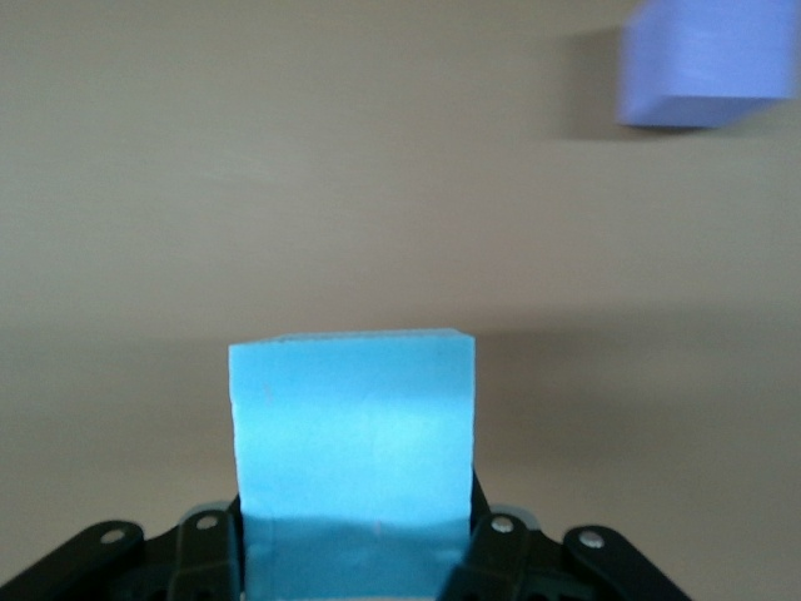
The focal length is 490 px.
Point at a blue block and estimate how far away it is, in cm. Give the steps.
Location: (354, 422)
Opposite edges: (236, 468), (470, 462)
Size in pixels = √((470 − 236)² + (468 − 462)²) = 234 px
Real size ≈ 5.3 cm
Distance from the camera = focal length × real size / size in pixels = 490 × 5.3 / 234 = 11.1 cm
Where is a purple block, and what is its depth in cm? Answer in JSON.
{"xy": [705, 61], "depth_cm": 23.8}
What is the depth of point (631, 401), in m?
0.319
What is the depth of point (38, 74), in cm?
31.8
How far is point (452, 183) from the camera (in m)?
0.310
